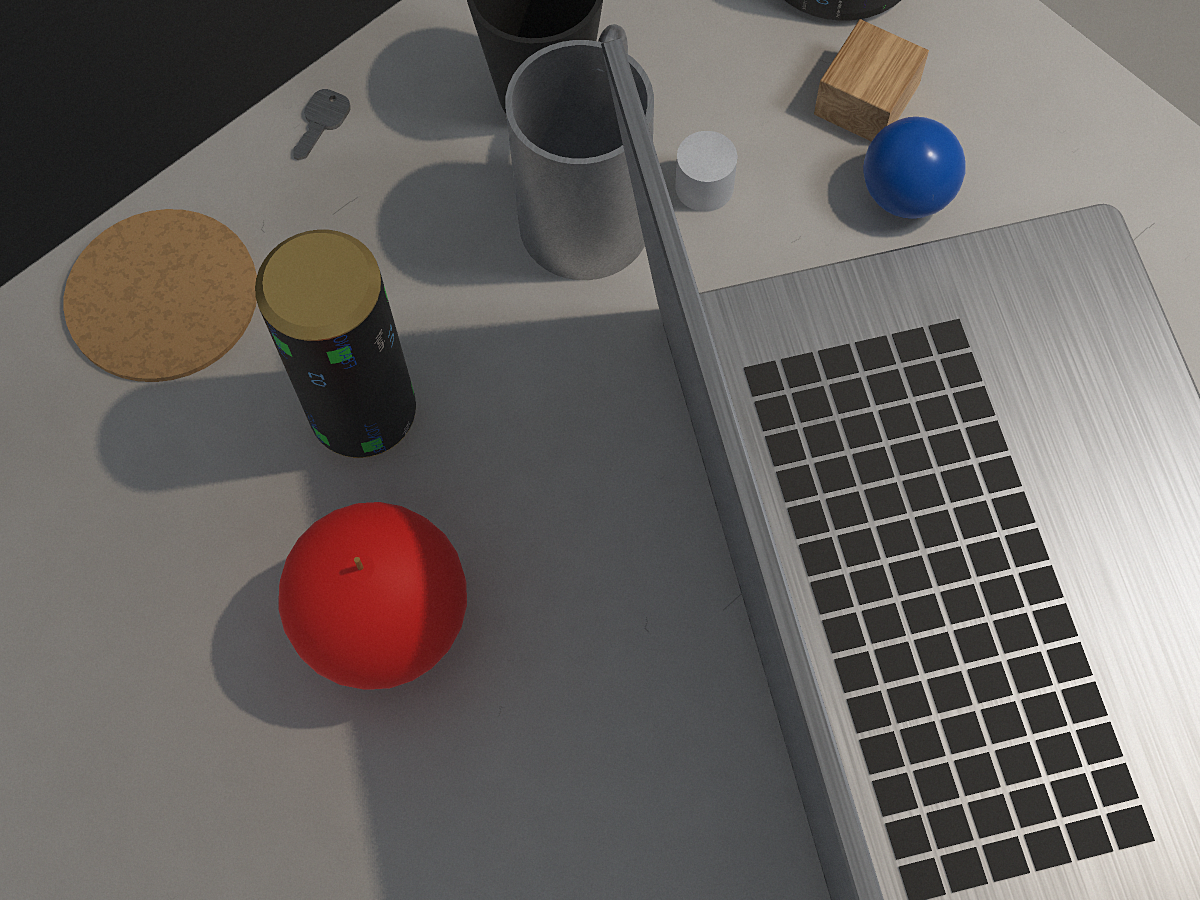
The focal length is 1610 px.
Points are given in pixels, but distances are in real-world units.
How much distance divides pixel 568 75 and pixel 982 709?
0.354m

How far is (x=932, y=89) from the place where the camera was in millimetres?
871

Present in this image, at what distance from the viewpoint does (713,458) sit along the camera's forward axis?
25.25 inches

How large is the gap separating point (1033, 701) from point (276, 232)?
443 mm

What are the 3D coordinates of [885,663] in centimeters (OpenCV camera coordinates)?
(13.0, 9.7, 73.2)

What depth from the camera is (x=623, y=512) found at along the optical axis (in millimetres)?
777

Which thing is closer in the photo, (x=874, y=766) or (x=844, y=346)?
(x=874, y=766)

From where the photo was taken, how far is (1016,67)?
2.872 feet

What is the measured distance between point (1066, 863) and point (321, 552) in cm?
34.8

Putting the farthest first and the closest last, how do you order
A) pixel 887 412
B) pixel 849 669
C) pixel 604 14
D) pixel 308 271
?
1. pixel 604 14
2. pixel 887 412
3. pixel 849 669
4. pixel 308 271

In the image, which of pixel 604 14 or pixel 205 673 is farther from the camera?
pixel 604 14

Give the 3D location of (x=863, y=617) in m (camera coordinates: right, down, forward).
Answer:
(0.121, 0.077, 0.742)

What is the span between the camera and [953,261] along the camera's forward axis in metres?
0.815

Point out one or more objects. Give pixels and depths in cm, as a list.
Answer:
- ball [914, 167]: 79.7 cm
- laptop [959, 546]: 75.4 cm

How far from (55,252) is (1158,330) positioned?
1.844ft

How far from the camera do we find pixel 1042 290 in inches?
31.80

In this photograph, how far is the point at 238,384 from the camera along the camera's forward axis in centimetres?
80.7

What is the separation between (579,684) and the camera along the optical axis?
2.440 feet
